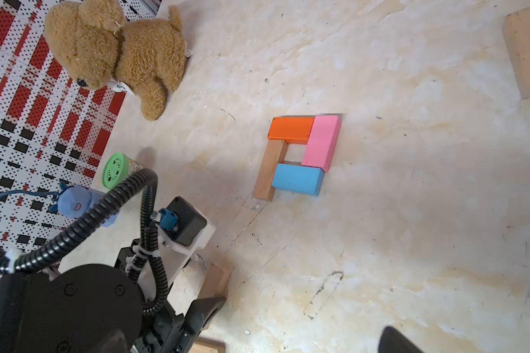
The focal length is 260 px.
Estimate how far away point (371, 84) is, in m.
0.297
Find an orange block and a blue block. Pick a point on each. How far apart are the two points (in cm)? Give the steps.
Orange block: at (288, 128), depth ≈ 32.8 cm
Blue block: at (296, 178), depth ≈ 30.3 cm
Gap in the image plane ≈ 6.1 cm
Depth gap = 32.8 - 30.3 = 2.5 cm
Total distance = sqrt(gap in the image plane^2 + depth gap^2) = sqrt(6.1^2 + 2.5^2) = 6.6 cm
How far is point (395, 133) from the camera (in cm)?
26.8
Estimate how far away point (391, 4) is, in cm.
31.1
